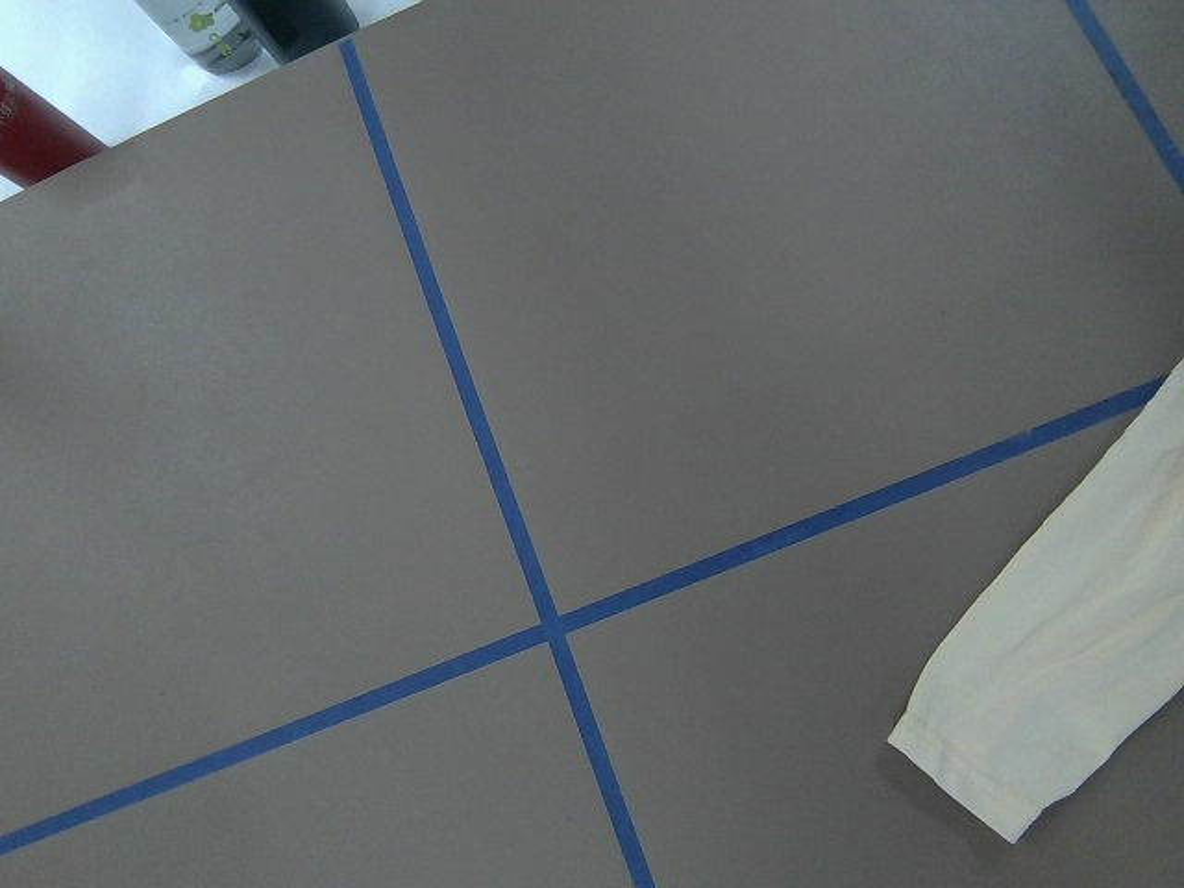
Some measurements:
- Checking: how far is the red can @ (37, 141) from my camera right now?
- 60 cm
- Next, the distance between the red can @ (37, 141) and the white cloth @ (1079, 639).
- 72 cm
